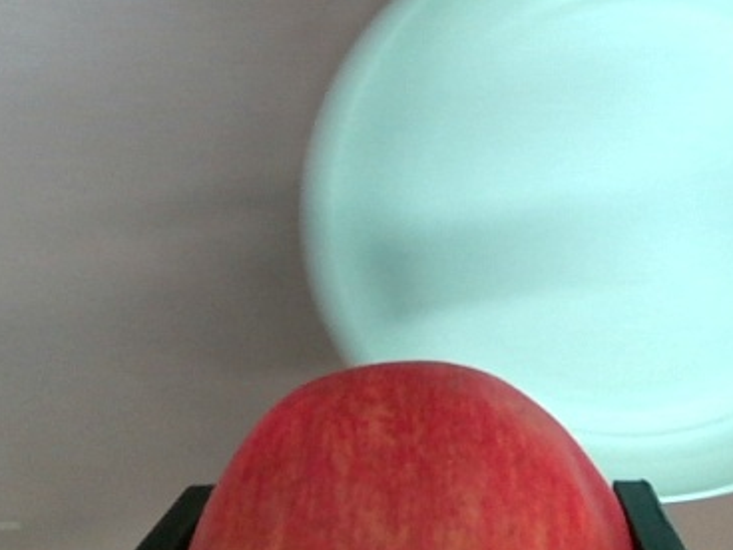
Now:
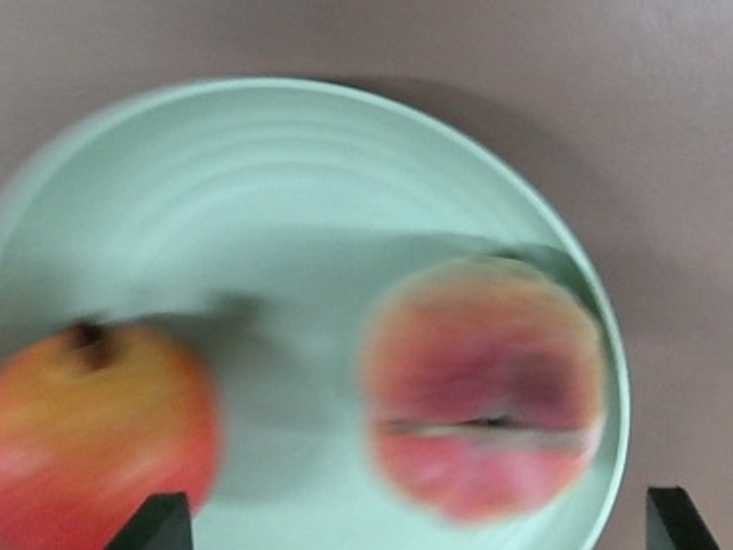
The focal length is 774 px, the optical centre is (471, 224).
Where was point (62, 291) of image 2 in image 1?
[361, 199]
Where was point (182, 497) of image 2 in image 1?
on the gripper
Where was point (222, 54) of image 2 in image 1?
out of view
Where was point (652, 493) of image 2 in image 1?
on the gripper
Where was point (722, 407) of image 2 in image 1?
out of view
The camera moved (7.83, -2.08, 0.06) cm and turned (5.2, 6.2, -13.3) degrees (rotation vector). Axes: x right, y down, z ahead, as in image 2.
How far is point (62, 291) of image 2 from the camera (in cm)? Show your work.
Match in image 1: (361, 199)
Lens distortion: small
Corrected for the turn = (361, 199) rotated by (-5.2, -6.2, 13.3) degrees = (275, 234)
Parallax in x = 275 − 62 = 213 px
Pixels from centre = 275 − 471 = -196 px
Depth = (focal length × move right − pixels from centre × move ahead) ÷ parallax = (774 × 7.83 − (-196) × 0.06) ÷ 213 = (6060.42 − (-11.76)) ÷ 213 = 6072.18 ÷ 213 = 28.5 cm
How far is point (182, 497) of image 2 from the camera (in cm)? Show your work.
Match in image 1: it moves with the camera, so can't triangulate
Depth by eye ≈ 14.6 cm
